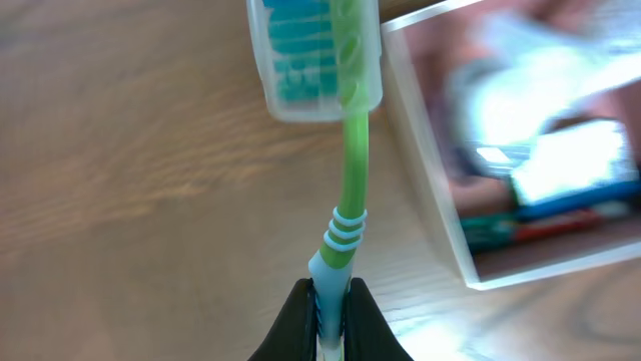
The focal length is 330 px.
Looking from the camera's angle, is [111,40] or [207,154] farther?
[111,40]

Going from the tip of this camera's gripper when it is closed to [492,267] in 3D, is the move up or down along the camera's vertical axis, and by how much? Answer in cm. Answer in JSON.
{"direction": "down", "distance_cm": 3.5}

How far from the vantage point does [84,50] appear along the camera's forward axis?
36.2 centimetres

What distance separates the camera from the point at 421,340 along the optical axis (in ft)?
0.970

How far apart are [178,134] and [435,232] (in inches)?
10.85

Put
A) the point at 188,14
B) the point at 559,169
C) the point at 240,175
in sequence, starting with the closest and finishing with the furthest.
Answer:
the point at 559,169, the point at 240,175, the point at 188,14

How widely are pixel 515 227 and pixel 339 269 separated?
0.252m

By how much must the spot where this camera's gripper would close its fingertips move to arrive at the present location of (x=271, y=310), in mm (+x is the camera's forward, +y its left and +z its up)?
(219, 49, -91)

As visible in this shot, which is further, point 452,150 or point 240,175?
point 240,175

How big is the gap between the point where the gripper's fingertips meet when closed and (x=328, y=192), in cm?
22.2

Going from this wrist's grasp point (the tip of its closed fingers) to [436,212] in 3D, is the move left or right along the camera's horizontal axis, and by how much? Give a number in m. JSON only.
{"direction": "right", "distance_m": 0.106}

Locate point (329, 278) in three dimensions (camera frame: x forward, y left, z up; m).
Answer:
(0.086, -0.002, -0.026)

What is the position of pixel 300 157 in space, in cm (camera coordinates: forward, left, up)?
(32.2, 2.2, 2.3)

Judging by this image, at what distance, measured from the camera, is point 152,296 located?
1.082ft

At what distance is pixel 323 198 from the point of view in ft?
1.038

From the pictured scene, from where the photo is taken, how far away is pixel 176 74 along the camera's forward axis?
34.6 centimetres

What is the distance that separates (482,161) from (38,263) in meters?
0.466

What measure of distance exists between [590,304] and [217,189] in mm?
359

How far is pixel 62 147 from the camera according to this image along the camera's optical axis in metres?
0.356

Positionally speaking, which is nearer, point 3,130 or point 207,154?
point 207,154

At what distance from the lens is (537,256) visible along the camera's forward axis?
25.1cm

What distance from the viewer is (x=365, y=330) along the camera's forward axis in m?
0.064

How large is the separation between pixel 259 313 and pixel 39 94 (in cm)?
34.9

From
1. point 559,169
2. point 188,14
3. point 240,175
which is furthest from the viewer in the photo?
point 188,14

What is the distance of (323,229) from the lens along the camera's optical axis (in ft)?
1.031

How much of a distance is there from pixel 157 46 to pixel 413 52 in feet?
0.888

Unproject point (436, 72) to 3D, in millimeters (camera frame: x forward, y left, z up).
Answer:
(304, -106, 102)
